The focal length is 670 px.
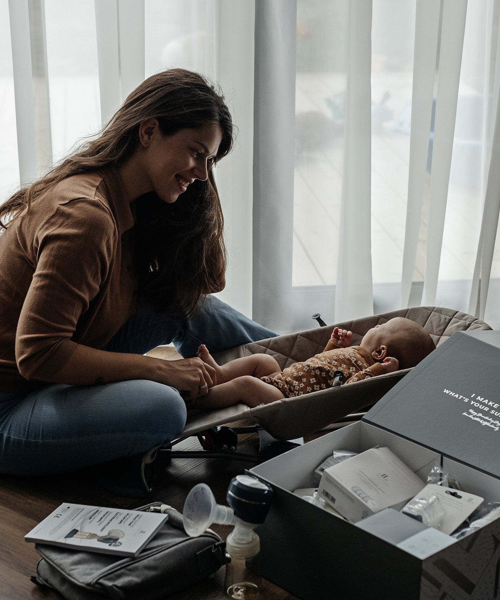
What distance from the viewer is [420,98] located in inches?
109

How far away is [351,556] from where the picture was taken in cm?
109

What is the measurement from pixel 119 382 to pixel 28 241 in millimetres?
383

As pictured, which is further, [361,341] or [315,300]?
[315,300]

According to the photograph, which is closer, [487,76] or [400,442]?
[400,442]

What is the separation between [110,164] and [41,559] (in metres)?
0.90

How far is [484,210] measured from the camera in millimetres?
2925

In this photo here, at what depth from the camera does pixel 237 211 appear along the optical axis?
2.62m

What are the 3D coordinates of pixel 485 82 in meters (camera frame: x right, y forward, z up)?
(0.99, 2.87, 0.92)

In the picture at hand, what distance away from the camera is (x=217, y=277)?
6.36 feet

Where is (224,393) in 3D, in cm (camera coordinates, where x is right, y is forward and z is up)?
(-7, 179, -25)

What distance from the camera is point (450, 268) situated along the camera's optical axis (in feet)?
10.1

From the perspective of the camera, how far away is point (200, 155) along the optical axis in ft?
5.28

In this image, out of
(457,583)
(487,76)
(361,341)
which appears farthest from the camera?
(487,76)

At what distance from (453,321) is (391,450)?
2.84 ft

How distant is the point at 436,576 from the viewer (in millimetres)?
1006

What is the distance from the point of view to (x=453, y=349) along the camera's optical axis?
1.57 metres

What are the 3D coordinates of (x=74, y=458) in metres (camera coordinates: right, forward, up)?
(-0.41, 1.55, -0.37)

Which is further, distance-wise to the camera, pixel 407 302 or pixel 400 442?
pixel 407 302

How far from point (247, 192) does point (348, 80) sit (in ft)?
1.97

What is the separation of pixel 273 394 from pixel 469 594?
2.65 ft

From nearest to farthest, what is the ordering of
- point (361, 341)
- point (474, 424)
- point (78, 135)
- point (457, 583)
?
point (457, 583) → point (474, 424) → point (361, 341) → point (78, 135)

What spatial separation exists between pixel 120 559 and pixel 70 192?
0.79m
